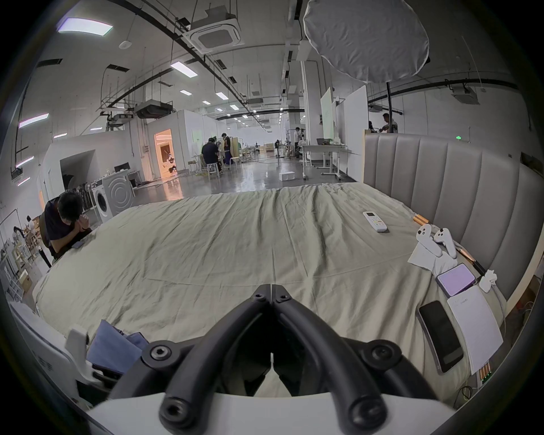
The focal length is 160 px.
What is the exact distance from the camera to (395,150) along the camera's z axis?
61.1 centimetres

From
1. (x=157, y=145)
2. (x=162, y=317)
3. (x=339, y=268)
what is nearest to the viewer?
(x=162, y=317)

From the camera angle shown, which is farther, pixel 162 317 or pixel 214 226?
pixel 214 226

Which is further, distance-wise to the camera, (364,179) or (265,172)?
(265,172)

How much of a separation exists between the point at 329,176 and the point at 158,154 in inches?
288.82

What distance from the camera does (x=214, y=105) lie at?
6.224 m

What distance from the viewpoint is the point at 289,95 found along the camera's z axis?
5.988 m

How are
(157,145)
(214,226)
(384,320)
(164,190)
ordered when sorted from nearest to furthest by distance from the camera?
(384,320)
(214,226)
(164,190)
(157,145)

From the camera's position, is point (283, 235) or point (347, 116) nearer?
point (283, 235)

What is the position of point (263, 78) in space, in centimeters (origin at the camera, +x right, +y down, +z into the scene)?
(-38.7, -642.4, 557.8)

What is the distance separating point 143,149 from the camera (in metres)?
5.266

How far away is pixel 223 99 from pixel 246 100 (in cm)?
110.8

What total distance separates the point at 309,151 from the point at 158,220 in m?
3.135

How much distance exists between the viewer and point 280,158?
6.581 metres

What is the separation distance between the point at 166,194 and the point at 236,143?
409.0 centimetres

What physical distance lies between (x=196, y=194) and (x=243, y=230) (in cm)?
302.4

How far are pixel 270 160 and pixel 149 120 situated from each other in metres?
6.247

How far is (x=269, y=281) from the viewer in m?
0.344

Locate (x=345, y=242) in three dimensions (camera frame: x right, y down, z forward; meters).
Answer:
(0.215, 0.074, 0.440)

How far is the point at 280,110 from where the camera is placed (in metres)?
6.302

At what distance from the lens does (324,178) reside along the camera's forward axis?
3317 mm

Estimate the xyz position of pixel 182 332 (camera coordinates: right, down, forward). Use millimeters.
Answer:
(-169, 215, 219)

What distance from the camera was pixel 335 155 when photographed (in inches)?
153.69
